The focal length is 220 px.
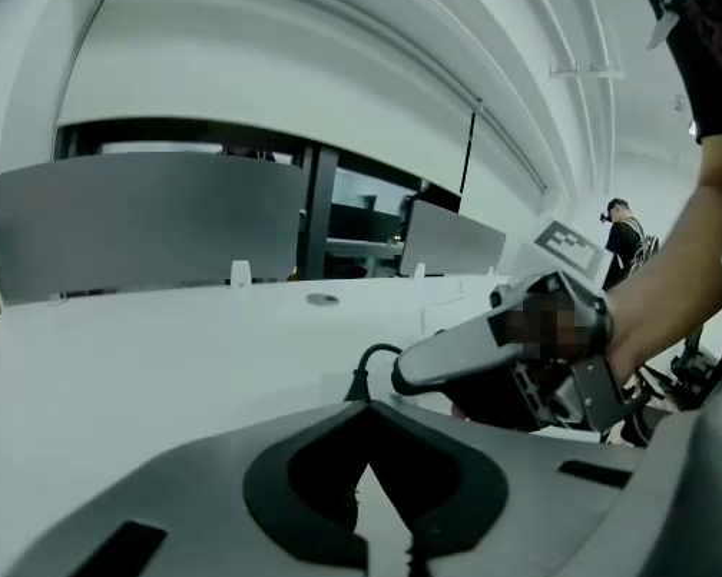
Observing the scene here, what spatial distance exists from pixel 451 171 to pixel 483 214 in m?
0.490

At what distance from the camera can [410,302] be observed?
1.660ft

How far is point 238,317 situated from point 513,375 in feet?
1.185

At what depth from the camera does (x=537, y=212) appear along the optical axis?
204.2 centimetres

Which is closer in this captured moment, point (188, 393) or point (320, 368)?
point (188, 393)

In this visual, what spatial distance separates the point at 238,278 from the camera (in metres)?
0.410

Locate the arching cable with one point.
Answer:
(366, 357)

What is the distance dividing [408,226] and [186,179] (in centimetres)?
55.9

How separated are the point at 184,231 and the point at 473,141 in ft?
4.835

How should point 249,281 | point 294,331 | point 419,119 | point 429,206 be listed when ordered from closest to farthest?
1. point 294,331
2. point 249,281
3. point 429,206
4. point 419,119

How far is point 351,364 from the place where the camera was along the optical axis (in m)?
0.259

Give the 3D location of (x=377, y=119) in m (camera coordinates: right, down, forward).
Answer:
(0.062, -0.675, 0.742)

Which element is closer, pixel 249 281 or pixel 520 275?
pixel 520 275

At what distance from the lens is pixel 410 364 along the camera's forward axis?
0.129 metres

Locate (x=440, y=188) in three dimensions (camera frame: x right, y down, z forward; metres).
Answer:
(0.431, -0.553, 1.089)

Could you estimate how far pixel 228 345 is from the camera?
247 mm

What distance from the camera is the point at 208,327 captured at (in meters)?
0.274

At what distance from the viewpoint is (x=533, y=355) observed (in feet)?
0.350
